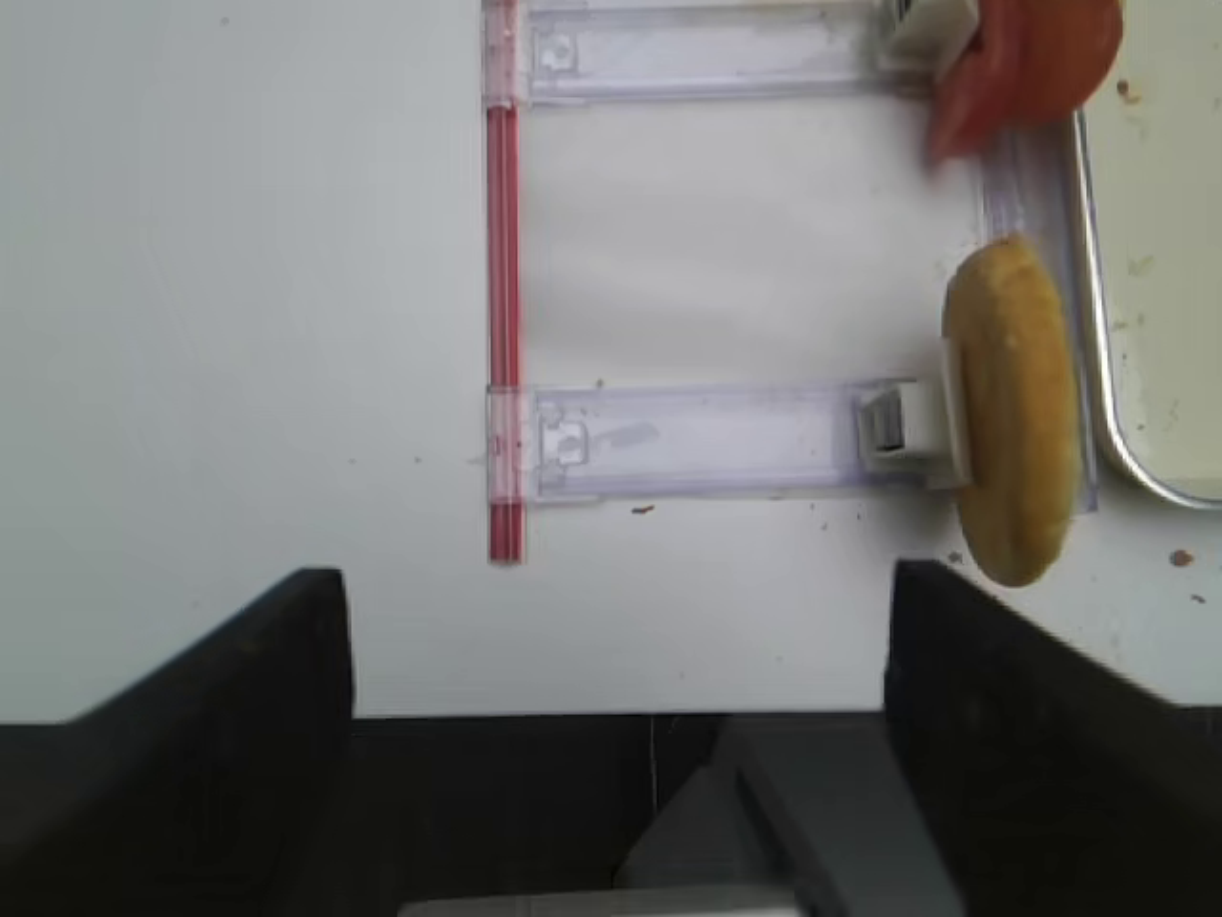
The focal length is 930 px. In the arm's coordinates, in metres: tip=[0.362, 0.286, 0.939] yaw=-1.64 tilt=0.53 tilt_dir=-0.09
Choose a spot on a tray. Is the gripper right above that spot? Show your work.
Tray: pixel (1146, 287)
Where the gripper would land: (607, 589)
Error right in the picture ~ 0.178 m
Error up in the picture ~ 0.097 m
Picture right, in the arm's axes = (cos(yaw), sin(yaw)) = (cos(-1.64), sin(-1.64)) = (-0.069, -0.998)
Picture up, in the arm's axes = (-sin(yaw), cos(yaw)) = (0.998, -0.069)
Move = error right * picture right + error up * picture up = 0.178 * (-0.069, -0.998) + 0.097 * (0.998, -0.069) = (0.085, -0.184) m
Target = tip + move = (0.362, 0.286) + (0.085, -0.184) = (0.447, 0.102) m
Distance to move = sqrt(0.085**2 + (-0.184)**2) = 0.203 m
Lined up (within 0.02 m)? 0.203 >= 0.02, so no
